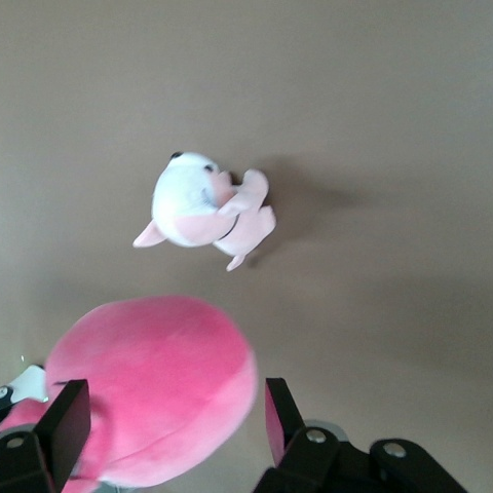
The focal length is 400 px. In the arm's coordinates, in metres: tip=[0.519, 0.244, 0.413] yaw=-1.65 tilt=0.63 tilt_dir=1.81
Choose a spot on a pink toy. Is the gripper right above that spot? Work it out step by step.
Pink toy: at (198, 210)
Spot straight below the gripper: (193, 378)
Error right in the picture ≈ -0.165 m
Error up in the picture ≈ 0.014 m
Picture right, in the arm's axes = (cos(yaw), sin(yaw)) = (cos(-1.65), sin(-1.65)) = (-0.079, -0.997)
Picture up, in the arm's axes = (-sin(yaw), cos(yaw)) = (0.997, -0.079)
Move = error right · picture right + error up · picture up = -0.165 · (-0.079, -0.997) + 0.014 · (0.997, -0.079) = (0.027, 0.163) m
Target = tip + move = (0.519, 0.244) + (0.027, 0.163) = (0.546, 0.407) m
Length of the move = √(0.027² + 0.163²) = 0.165 m
Lined up (within 0.02 m)? 0.165 ≥ 0.02, so no
